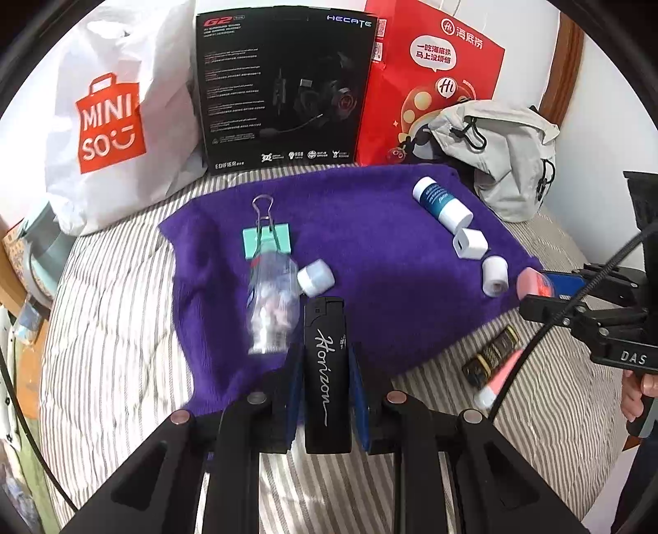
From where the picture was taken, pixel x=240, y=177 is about 304 mm away.
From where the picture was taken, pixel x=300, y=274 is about 189 mm away.
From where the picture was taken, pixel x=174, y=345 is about 172 mm away.
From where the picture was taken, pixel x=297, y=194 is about 255 mm away.
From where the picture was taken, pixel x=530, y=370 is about 177 mm away.
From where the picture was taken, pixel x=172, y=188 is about 258 mm away.
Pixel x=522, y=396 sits 162 mm from the camera.
